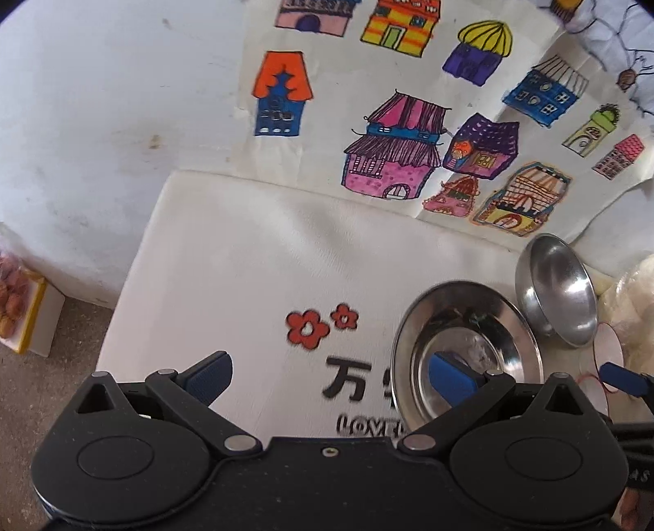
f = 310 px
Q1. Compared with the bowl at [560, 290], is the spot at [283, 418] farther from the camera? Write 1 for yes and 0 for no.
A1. 0

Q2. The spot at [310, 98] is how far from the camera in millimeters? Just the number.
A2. 192

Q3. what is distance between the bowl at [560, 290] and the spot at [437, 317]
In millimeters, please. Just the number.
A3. 166

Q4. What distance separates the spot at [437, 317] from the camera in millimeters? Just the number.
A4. 234

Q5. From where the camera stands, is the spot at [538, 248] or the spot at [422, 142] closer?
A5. spot at [422, 142]

